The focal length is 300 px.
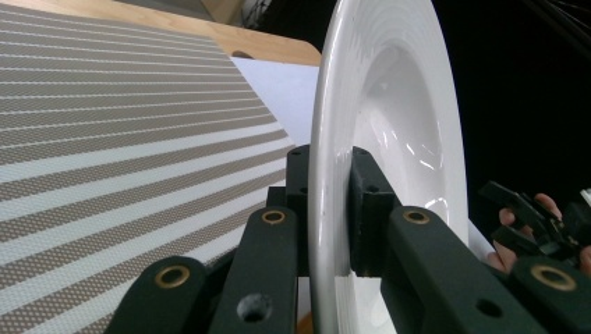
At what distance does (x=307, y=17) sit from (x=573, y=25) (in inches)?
37.35

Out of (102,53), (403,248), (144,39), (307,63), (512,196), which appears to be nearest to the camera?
(403,248)

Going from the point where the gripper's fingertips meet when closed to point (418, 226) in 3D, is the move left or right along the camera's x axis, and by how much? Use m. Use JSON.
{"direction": "right", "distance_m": 0.019}

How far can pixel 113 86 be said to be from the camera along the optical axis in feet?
0.81

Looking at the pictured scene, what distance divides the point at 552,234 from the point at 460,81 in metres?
0.79

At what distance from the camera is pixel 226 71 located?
1.175ft

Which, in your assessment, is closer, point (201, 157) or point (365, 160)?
point (365, 160)

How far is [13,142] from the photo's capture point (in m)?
0.18

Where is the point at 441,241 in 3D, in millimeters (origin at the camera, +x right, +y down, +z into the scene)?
(32, 16, 65)

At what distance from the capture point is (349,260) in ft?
0.28

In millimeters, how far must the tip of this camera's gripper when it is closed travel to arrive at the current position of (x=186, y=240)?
136

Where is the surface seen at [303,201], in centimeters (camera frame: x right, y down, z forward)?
(0.2, 0.9, 8.3)

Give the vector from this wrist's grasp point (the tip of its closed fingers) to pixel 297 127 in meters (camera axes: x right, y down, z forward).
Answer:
(-0.007, -0.052, 0.267)

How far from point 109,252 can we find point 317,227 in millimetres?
155

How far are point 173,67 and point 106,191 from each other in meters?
0.16

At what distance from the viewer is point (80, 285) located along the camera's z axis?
0.515ft

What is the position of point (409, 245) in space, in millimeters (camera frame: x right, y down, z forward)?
(24, 17, 65)

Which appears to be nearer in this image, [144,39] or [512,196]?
[144,39]

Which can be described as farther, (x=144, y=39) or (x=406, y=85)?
(x=144, y=39)

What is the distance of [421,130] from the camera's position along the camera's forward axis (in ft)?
0.61

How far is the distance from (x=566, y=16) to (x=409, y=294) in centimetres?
116.2

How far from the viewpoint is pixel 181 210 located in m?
0.22

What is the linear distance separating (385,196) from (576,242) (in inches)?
16.97

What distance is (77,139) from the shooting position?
0.20 meters

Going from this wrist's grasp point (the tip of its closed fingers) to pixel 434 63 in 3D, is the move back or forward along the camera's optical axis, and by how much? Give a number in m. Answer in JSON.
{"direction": "forward", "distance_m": 0.074}

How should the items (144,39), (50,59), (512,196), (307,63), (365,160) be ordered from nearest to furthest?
(365,160), (50,59), (144,39), (512,196), (307,63)

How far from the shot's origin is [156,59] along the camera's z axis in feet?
0.98
